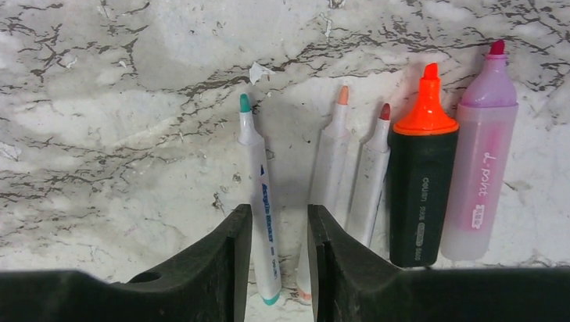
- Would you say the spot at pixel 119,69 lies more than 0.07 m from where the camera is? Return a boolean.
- true
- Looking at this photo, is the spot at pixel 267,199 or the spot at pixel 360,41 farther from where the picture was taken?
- Of the spot at pixel 267,199 and the spot at pixel 360,41, the camera is farther from the spot at pixel 267,199.
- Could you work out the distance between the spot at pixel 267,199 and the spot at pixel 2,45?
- In the real scene, the spot at pixel 267,199 and the spot at pixel 2,45 are separated by 0.127 m, point to point.
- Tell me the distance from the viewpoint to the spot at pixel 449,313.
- The spot at pixel 449,313 has a depth from the camera of 0.031 m.
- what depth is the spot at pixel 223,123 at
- From the lens, the spot at pixel 223,123 is about 0.153 m away.
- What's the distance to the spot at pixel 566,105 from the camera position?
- Looking through the camera, the spot at pixel 566,105 is about 0.146 m away.
